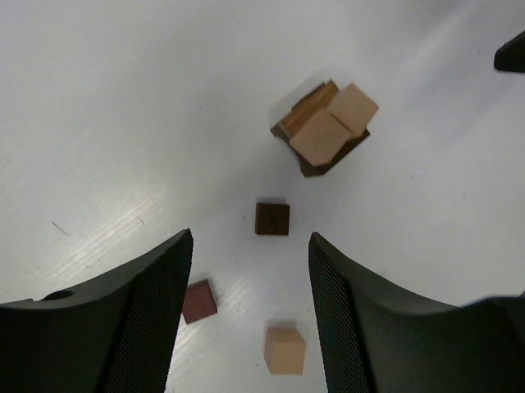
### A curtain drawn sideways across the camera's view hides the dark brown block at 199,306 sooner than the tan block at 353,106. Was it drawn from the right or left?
left

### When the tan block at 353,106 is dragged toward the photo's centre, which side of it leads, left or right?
left

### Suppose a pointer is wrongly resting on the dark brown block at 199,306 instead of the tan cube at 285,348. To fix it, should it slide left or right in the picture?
right

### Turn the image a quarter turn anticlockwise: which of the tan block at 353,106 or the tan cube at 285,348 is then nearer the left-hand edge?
the tan block

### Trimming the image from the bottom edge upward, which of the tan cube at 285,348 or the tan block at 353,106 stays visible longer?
the tan block

